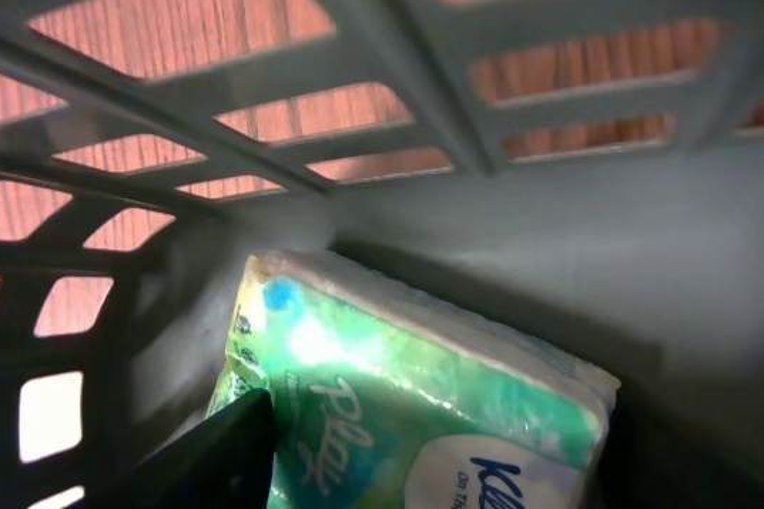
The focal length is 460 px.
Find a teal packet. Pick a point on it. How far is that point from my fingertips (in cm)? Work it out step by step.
Where the fingertips would meet: at (425, 417), depth ≈ 9.5 cm
Teal packet: at (442, 414), depth ≈ 7.6 cm
Ahead = object depth - fingertip depth = 7.6 - 9.5 = -1.9 cm
Right of the fingertips ≈ 0.3 cm
Down from the fingertips ≈ -0.7 cm
Straight-line distance = √(ahead² + right² + down²) = √((-1.9)² + 0.3² + (-0.7)²) = 2.0 cm
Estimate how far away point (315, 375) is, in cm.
8.5
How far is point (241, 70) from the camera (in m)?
0.052
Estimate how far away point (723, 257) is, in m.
0.089
